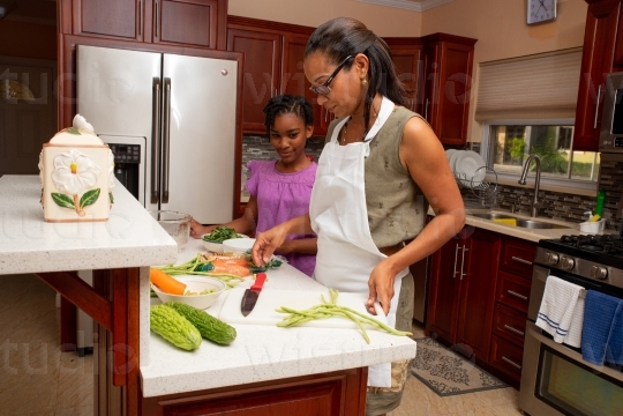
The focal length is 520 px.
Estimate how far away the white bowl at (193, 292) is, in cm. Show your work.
Endpoints: (151, 284), (220, 294)
Physical size ≈ 15.4 cm
Apparent size = √((220 - 151)² + (294 - 284)²) = 70 px
Distance = focal length × physical size / apparent size = 520 × 15.4 / 70 = 114.4 cm
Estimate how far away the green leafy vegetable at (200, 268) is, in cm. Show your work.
Endpoints: (157, 267), (238, 284)
Physical size ≈ 21.9 cm
Apparent size = √((238 - 157)² + (284 - 267)²) = 83 px
Distance = focal length × physical size / apparent size = 520 × 21.9 / 83 = 137.2 cm
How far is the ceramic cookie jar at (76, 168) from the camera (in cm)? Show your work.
Endpoints: (76, 114), (76, 221)
Physical size ≈ 19.0 cm
Apparent size = 221 - 114 = 107 px
Distance = focal length × physical size / apparent size = 520 × 19.0 / 107 = 92.3 cm
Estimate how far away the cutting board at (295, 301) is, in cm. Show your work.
Endpoints: (218, 312), (387, 317)
Physical size ≈ 36.7 cm
Apparent size = √((387 - 218)² + (317 - 312)²) = 169 px
Distance = focal length × physical size / apparent size = 520 × 36.7 / 169 = 112.9 cm
